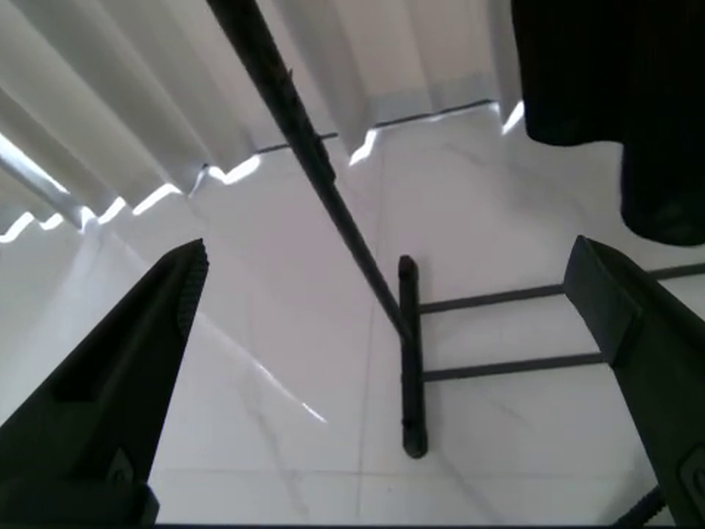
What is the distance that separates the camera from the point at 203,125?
4.268 feet

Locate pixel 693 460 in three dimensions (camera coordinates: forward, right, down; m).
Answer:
(0.135, 0.098, 0.056)

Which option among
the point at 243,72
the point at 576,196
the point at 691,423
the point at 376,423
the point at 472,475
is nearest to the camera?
the point at 691,423

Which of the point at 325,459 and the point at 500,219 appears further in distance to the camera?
the point at 500,219

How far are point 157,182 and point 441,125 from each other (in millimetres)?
860

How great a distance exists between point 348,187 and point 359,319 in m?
0.40

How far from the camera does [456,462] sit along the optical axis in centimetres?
76.4

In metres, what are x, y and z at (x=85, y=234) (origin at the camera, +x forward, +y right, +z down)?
(1.477, -0.835, -0.094)

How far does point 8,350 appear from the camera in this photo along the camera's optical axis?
127.5 centimetres

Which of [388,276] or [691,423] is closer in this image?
[691,423]

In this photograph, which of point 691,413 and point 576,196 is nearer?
point 691,413

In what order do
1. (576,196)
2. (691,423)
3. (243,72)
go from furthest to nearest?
(243,72), (576,196), (691,423)

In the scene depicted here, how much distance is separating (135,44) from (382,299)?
86.5 centimetres

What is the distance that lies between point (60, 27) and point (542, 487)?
1.33 meters

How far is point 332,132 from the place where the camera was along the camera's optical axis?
4.328 feet

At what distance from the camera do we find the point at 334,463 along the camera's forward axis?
82.6 centimetres

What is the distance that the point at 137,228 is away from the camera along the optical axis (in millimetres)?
1416

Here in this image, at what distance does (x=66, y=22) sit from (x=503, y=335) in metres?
1.16

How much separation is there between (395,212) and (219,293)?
0.47m

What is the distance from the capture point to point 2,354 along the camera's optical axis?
4.177 ft

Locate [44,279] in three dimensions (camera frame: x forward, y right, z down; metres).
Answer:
(1.409, -0.922, 0.046)

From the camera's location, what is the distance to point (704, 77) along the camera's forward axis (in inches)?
14.53

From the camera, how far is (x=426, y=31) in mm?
1097
